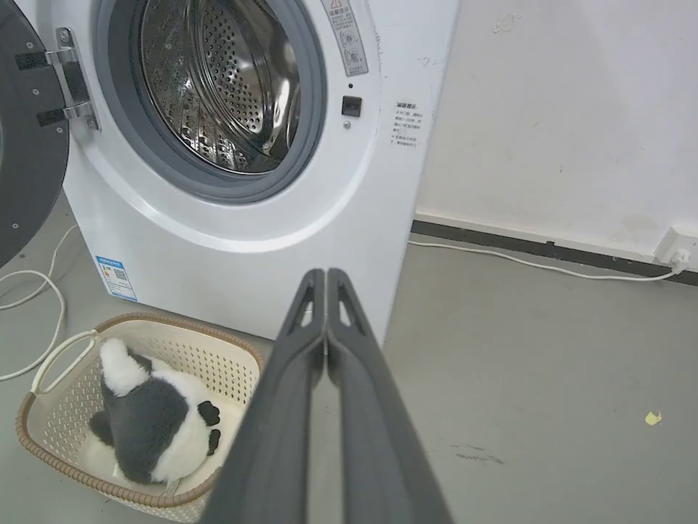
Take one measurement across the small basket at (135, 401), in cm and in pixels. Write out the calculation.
Real size ≈ 25.3 cm
Edge pixels: (97, 491), (172, 317)
Apparent size = sqrt((172 - 97)^2 + (491 - 317)^2) = 189 px
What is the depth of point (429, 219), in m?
1.030
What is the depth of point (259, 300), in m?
0.639
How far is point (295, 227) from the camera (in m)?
0.538
